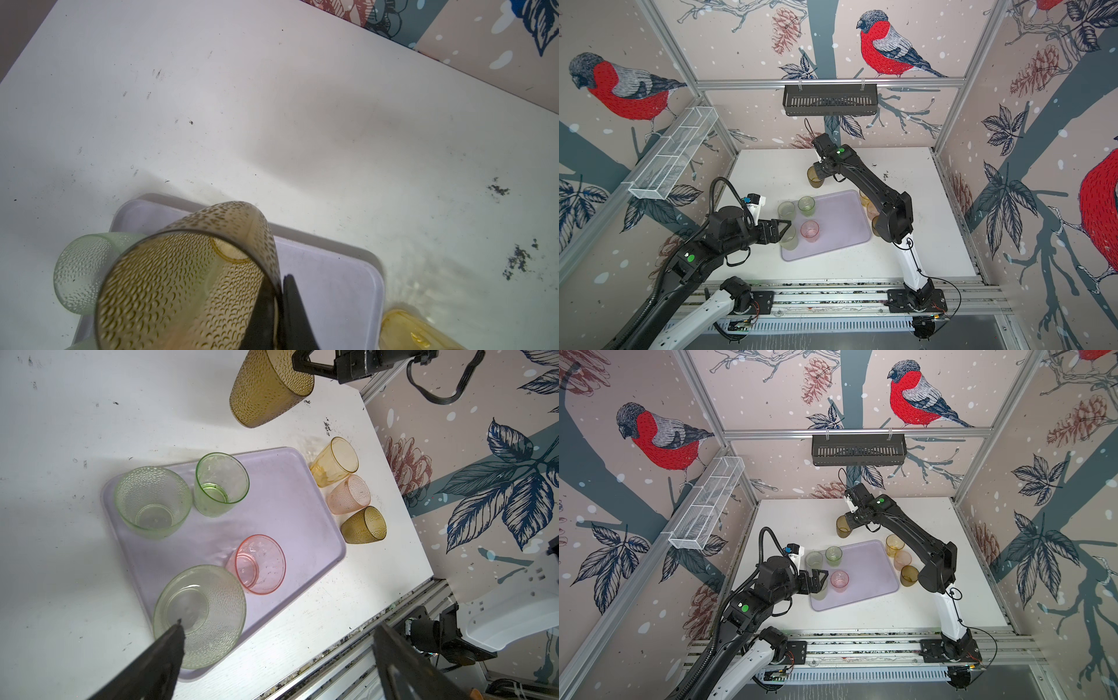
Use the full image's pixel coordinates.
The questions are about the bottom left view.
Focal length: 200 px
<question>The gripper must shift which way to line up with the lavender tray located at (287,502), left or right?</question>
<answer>right</answer>
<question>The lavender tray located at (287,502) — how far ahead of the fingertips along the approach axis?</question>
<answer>32.8cm</answer>
